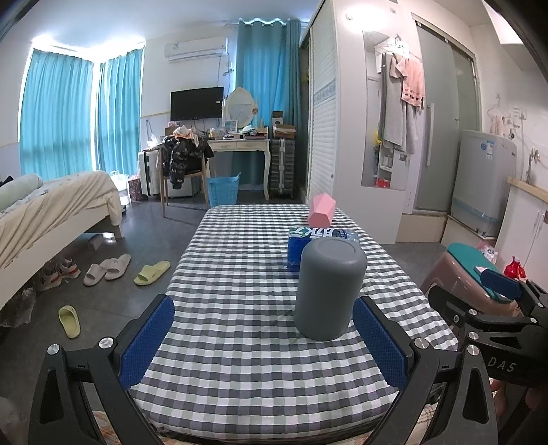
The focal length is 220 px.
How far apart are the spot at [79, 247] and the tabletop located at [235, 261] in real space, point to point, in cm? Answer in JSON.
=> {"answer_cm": 179.3}
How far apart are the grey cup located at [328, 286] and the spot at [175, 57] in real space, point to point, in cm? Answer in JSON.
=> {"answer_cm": 325.4}
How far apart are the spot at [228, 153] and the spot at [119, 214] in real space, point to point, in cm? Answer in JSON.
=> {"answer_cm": 162.8}
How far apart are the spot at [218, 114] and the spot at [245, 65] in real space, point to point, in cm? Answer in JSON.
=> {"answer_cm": 77.7}
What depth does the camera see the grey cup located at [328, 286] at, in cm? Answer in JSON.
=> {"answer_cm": 19.0}
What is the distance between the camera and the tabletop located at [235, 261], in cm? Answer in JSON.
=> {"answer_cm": 36.0}
